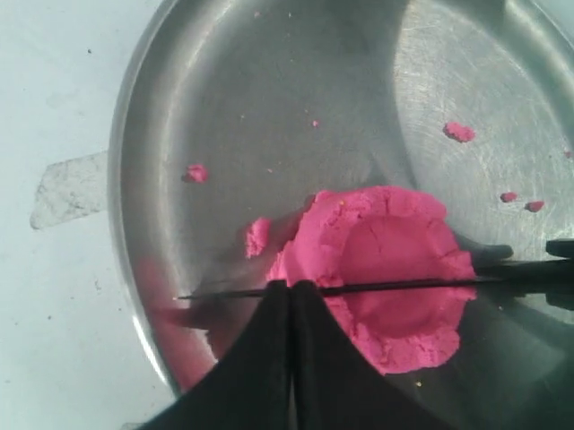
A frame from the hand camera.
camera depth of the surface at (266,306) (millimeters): 99
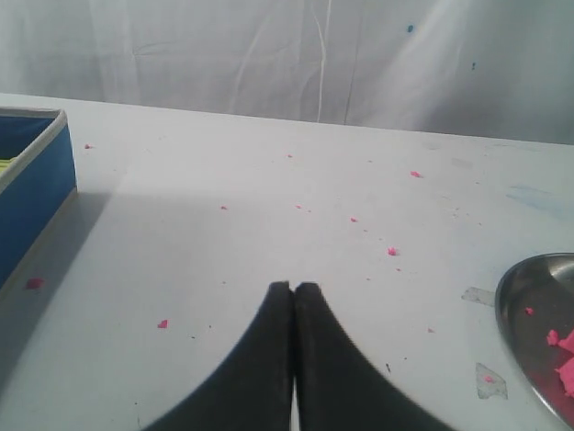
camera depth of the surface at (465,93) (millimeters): 748
